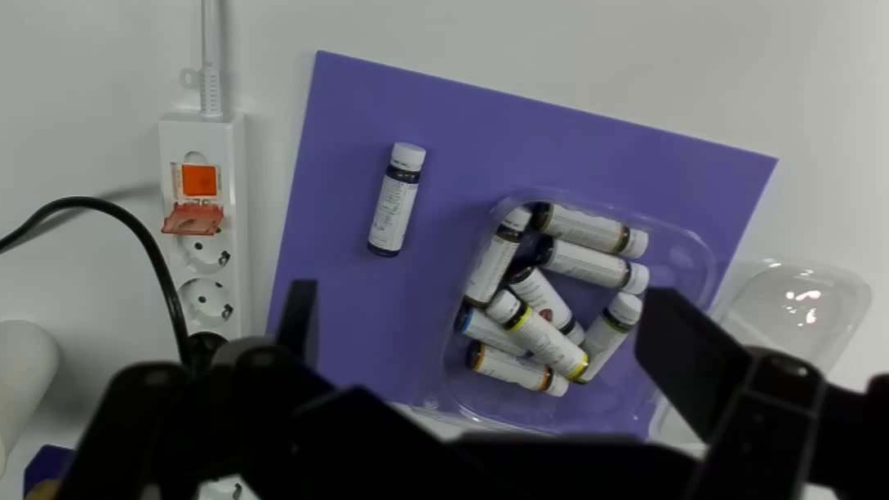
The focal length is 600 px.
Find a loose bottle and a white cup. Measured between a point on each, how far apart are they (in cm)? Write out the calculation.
Loose bottle: at (395, 205), depth ≈ 40.6 cm
White cup: at (20, 372), depth ≈ 42.8 cm
Gap across the image ≈ 29.2 cm
Depth gap = 42.8 - 40.6 = 2.2 cm
Total distance = √(gap across the image² + depth gap²) = √(29.2² + 2.2²) = 29.3 cm
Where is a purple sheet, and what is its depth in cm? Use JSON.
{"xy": [351, 332], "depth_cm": 47.4}
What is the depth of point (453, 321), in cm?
46.3
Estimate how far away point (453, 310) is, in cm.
46.1
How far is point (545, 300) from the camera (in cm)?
43.4
